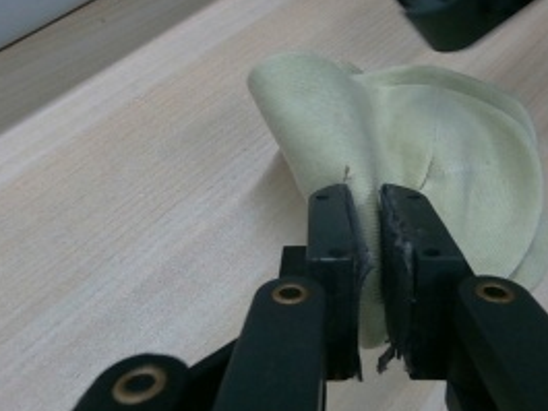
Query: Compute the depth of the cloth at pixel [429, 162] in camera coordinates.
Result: In camera coordinates, the cloth at pixel [429, 162] has a depth of 0.118 m.
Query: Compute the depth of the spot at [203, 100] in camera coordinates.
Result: In camera coordinates, the spot at [203, 100] has a depth of 0.171 m.
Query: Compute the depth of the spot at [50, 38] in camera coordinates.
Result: In camera coordinates, the spot at [50, 38] has a depth of 0.181 m.
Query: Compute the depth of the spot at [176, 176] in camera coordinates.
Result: In camera coordinates, the spot at [176, 176] has a depth of 0.158 m.
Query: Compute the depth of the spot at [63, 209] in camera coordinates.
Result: In camera coordinates, the spot at [63, 209] has a depth of 0.153 m.
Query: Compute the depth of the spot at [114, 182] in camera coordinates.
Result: In camera coordinates, the spot at [114, 182] has a depth of 0.157 m.
